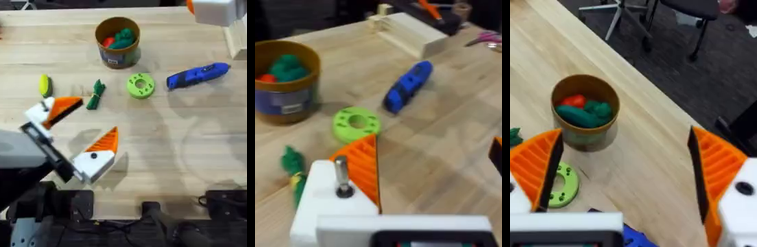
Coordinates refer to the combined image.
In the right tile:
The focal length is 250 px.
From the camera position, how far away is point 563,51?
0.69m

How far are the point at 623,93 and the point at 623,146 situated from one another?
0.16 meters

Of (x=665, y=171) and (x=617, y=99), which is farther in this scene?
(x=665, y=171)

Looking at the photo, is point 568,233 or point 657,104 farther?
point 657,104

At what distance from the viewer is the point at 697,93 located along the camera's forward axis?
200.0 centimetres

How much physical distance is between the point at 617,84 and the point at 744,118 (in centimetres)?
119.5

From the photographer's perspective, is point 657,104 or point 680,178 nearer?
point 680,178

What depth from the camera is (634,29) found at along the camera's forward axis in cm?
221.5

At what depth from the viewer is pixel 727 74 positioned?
7.253ft

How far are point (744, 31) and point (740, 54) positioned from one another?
1.399 feet

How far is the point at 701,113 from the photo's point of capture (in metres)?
1.91

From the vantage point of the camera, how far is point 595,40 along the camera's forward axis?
29.37 inches

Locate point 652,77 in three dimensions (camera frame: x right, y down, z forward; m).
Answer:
(0.145, -0.357, 1.967)

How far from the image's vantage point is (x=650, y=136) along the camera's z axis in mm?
613

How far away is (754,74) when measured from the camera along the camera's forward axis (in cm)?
230.4

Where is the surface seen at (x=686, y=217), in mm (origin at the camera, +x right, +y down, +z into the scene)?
(109, 194, 530)

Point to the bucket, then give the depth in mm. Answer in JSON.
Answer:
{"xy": [585, 109], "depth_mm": 525}

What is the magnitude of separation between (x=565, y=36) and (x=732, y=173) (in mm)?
702
